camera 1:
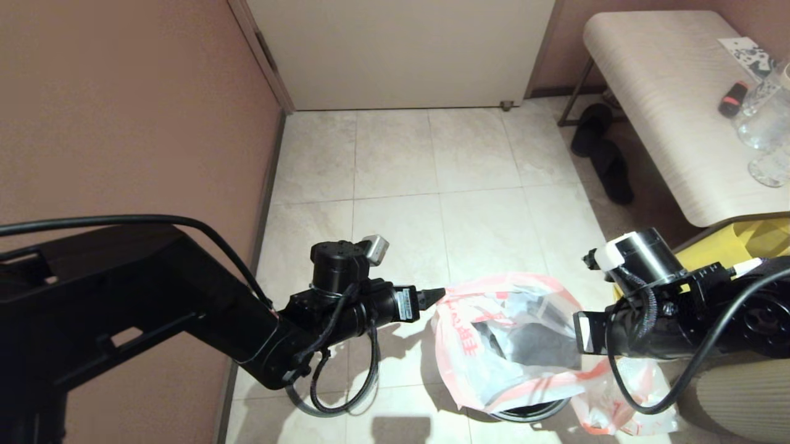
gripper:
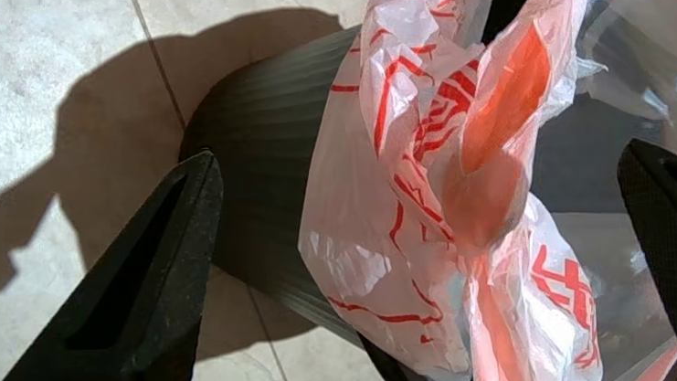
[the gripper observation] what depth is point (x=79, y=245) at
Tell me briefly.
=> Looks like 446 mm.
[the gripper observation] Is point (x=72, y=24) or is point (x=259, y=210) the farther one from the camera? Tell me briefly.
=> Point (x=72, y=24) is more distant.
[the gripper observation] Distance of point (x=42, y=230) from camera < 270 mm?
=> no
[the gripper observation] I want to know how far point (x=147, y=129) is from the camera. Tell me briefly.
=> It's about 470 mm away.
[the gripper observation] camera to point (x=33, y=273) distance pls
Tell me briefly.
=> I'd say 430 mm.
